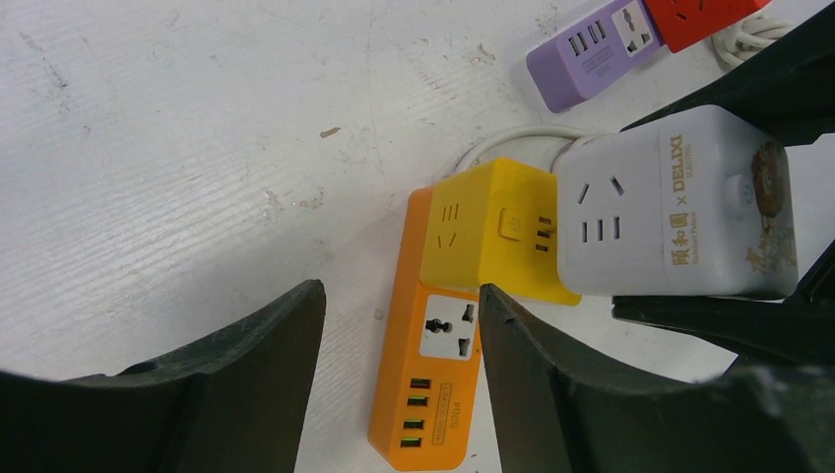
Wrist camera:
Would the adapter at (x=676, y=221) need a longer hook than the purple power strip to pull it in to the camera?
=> no
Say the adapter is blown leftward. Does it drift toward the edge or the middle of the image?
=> the middle
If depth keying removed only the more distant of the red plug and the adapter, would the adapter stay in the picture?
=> yes
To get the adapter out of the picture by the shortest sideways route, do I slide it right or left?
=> right
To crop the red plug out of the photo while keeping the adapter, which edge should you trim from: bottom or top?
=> top
